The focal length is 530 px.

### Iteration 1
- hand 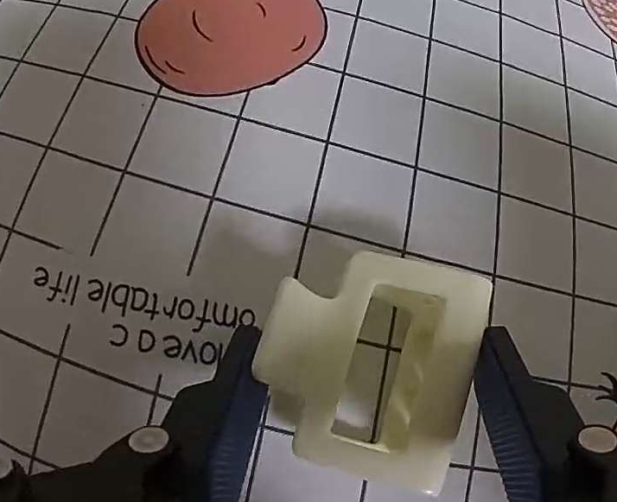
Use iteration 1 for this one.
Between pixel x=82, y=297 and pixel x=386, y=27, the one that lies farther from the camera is pixel x=386, y=27.
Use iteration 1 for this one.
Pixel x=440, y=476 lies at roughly 10.4 cm from the camera.

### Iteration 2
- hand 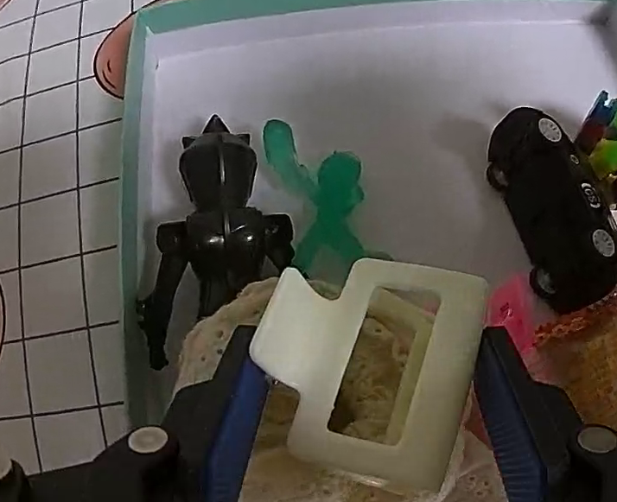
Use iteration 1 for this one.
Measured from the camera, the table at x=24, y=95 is 16.0 cm away.

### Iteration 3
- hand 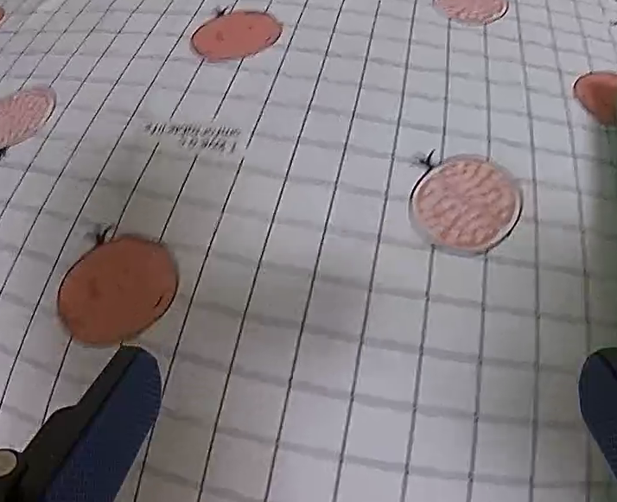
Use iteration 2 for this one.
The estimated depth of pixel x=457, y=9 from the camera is 21.7 cm.
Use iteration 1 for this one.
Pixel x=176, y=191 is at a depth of 15.4 cm.
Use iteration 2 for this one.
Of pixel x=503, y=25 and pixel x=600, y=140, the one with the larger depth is pixel x=503, y=25.
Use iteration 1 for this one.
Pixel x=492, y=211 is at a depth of 16.3 cm.
